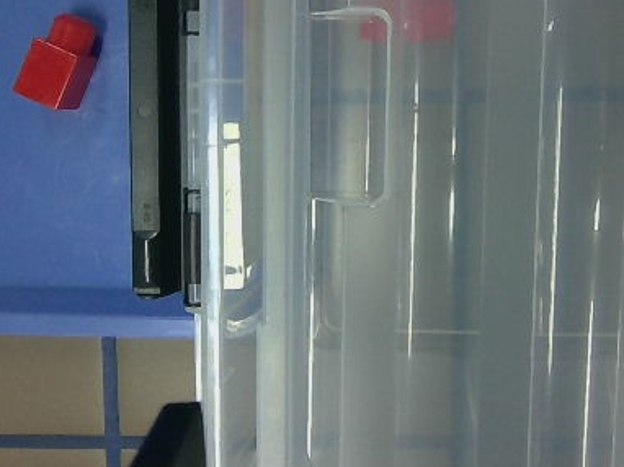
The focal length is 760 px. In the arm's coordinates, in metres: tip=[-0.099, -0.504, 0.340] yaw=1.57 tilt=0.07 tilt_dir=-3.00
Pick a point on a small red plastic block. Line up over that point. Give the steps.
Small red plastic block: at (59, 64)
Where the gripper would land: (401, 208)
Error right in the picture ≈ -0.208 m
Error up in the picture ≈ 0.097 m
Picture right, in the arm's axes = (cos(yaw), sin(yaw)) = (cos(1.57), sin(1.57)) = (0.001, 1.000)
Picture up, in the arm's axes = (-sin(yaw), cos(yaw)) = (-1.000, 0.001)
Move = error right · picture right + error up · picture up = -0.208 · (0.001, 1.000) + 0.097 · (-1.000, 0.001) = (-0.097, -0.208) m
Target = tip + move = (-0.099, -0.504) + (-0.097, -0.208) = (-0.196, -0.712) m
Distance to move = √((-0.097)² + (-0.208)²) = 0.230 m
Lined up before moving (within 0.02 m)? 0.230 ≥ 0.02, so no
